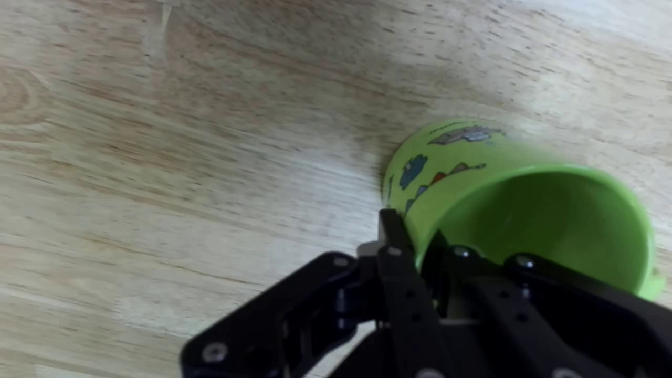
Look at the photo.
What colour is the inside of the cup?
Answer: Green.
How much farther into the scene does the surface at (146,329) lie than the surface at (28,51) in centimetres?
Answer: ~6.5 centimeters.
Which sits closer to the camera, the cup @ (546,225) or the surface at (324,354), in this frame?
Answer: The surface at (324,354).
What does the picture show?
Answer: A black robotic gripper is at the rim of a cup with cartoon-like designs on a light wooden surface.
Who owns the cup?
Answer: Can't tell from the photo.
